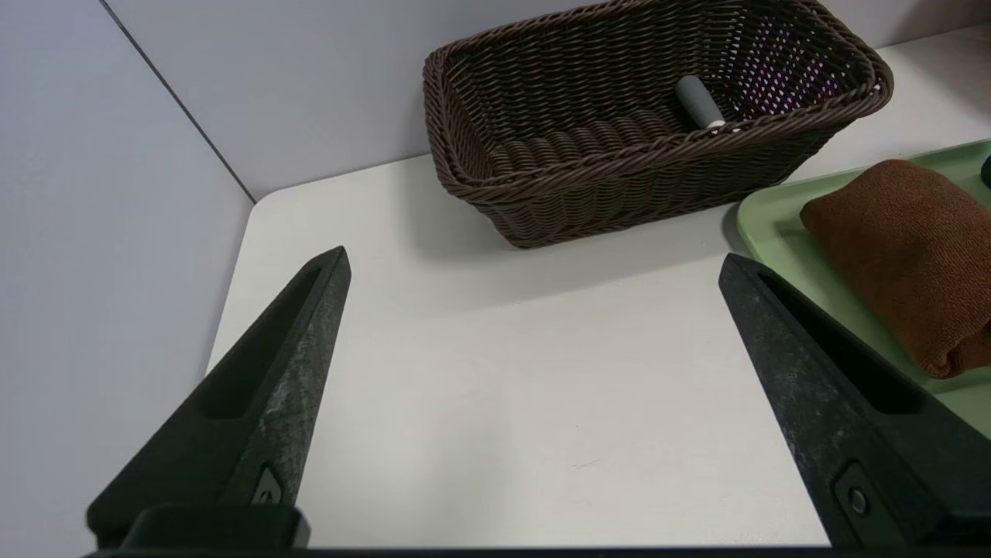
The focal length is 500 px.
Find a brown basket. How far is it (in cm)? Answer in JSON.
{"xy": [597, 107], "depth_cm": 46.9}
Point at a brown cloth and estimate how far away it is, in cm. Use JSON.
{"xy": [900, 227], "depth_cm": 28.4}
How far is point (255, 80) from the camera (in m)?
0.44
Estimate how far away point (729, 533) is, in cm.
25.9
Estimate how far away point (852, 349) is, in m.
0.08
